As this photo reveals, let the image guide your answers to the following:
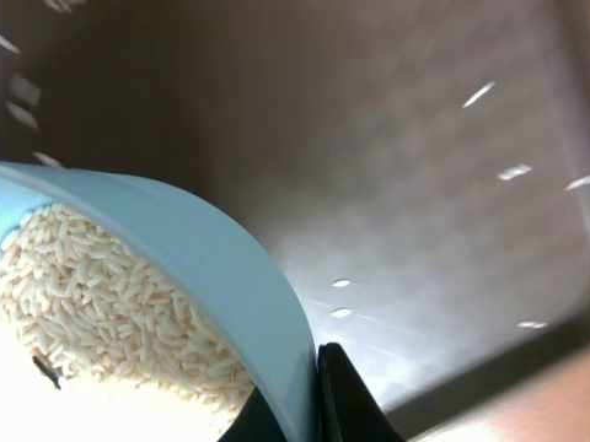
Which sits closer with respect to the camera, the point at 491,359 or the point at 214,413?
the point at 214,413

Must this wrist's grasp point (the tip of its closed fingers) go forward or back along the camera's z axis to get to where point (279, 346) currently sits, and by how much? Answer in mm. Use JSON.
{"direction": "back", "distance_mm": 18}

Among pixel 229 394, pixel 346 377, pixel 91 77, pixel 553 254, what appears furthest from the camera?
pixel 553 254

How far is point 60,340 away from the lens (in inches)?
4.86

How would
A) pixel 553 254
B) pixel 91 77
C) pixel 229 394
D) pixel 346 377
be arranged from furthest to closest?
pixel 553 254
pixel 91 77
pixel 229 394
pixel 346 377

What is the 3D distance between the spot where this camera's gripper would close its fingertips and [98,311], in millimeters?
67

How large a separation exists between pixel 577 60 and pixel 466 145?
0.198 ft

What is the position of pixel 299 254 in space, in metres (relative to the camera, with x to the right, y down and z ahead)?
(0.002, 0.014, 0.166)

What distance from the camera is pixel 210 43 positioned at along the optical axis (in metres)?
0.150

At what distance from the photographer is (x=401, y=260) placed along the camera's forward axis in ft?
0.558

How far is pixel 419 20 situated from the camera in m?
0.156

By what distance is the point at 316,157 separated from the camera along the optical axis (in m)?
0.160

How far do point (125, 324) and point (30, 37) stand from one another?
0.357 feet

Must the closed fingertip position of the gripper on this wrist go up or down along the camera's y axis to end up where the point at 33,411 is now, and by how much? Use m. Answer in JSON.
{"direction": "down", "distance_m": 0.025}

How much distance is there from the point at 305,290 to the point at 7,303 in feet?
0.334

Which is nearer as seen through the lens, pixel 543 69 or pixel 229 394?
pixel 229 394

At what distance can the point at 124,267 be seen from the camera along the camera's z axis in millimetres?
120

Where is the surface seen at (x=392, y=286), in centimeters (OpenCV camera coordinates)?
(4.3, 2.8, 17.1)

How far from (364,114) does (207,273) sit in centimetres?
11.0

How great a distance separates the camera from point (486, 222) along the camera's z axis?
171 mm

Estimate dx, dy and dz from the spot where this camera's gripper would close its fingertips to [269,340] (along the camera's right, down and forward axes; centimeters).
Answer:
(-0.7, -1.1, -2.0)

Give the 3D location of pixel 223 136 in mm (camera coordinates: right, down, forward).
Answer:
(-28, -33, 156)

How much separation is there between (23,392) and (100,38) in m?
0.122

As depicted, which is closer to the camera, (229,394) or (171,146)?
(229,394)

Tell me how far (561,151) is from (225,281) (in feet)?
0.543

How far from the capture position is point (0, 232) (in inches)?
4.66

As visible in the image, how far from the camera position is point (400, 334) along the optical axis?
17.5cm
